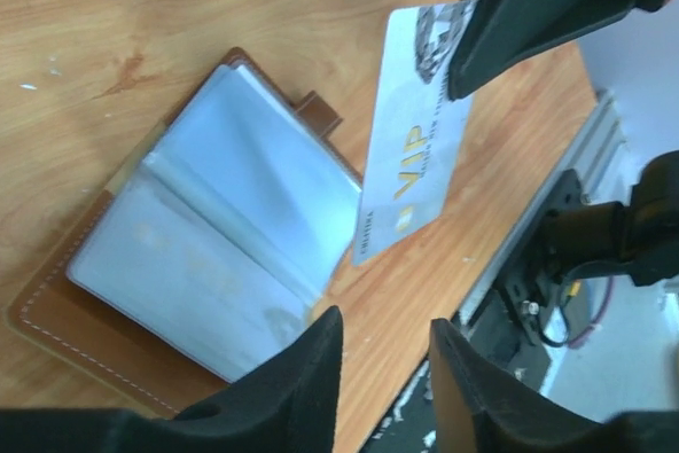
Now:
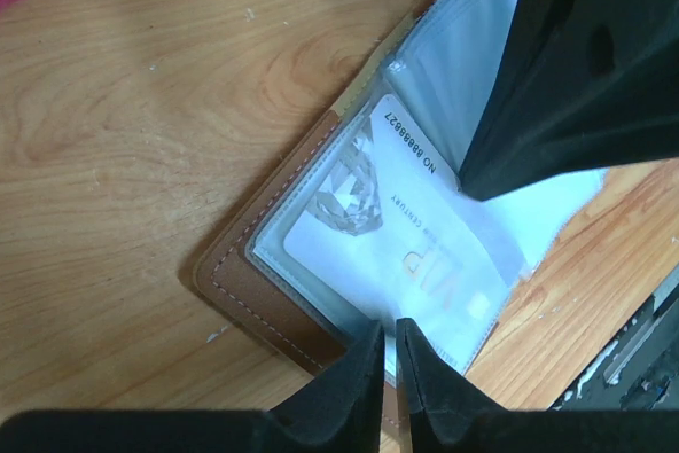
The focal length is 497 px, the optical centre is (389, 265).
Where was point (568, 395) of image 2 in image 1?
[386, 421]
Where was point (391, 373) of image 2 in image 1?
out of view
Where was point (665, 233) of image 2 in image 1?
[454, 257]
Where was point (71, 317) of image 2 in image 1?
out of view
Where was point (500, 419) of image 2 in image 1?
on the gripper
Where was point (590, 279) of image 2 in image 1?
[379, 318]
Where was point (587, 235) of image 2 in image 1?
[364, 283]
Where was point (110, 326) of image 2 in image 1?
out of view
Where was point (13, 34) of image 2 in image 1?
out of view
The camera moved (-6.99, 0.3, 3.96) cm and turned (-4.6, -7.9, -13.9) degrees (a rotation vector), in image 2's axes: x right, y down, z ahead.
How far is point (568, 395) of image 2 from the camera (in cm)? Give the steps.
Match in image 1: (386, 421)
Lens distortion: small
With the camera's turn undone = (386, 421) rotated by (4.6, 7.9, 13.9) degrees = (421, 382)
Parallax in x = 421 - 568 = -147 px
Pixels from centre = 421 - 389 = 32 px
Depth = (focal length * move right - pixels from centre * move ahead) / parallax = (497 * (-6.99) - 32 * 3.96) / (-147) = (-3474.03 - 126.72) / (-147) = -3600.75 / (-147) = 24.5 cm
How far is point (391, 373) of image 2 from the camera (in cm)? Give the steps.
Match in image 1: out of view, so can't triangulate
Estimated depth ~ 15.4 cm
